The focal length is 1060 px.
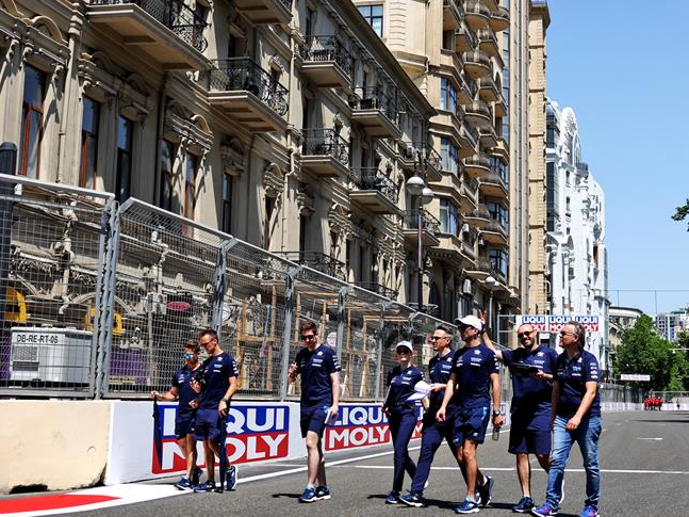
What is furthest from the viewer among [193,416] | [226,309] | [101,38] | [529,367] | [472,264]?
[472,264]

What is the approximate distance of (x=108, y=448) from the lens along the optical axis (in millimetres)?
11957

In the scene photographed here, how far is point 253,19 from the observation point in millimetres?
30253

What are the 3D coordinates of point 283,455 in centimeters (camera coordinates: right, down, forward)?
(-97, 316, 1701)

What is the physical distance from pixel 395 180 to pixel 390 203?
17.4 feet

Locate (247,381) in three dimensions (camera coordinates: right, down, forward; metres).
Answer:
(-1.47, 1.86, 16.11)

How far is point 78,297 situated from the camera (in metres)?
11.7

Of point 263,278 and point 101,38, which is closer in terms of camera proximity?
point 263,278

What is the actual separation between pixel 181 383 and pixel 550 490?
4.75 meters

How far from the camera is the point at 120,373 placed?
493 inches

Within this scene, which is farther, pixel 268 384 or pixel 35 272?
pixel 268 384

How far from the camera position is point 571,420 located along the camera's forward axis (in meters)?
9.53

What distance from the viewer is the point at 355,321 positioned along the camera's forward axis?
20.8 metres

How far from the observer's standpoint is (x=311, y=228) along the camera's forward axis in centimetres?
3612

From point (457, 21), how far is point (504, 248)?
1971 centimetres

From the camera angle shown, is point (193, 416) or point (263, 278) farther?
point (263, 278)

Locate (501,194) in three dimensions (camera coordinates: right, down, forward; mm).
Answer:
(10113, -4128, 67804)

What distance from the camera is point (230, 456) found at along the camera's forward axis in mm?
15225

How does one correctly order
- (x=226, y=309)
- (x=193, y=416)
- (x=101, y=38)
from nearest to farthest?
1. (x=193, y=416)
2. (x=226, y=309)
3. (x=101, y=38)

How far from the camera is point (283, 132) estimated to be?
3328 centimetres

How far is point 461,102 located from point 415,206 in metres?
14.2

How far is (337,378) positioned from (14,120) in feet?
36.2

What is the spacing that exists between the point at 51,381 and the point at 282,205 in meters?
21.6
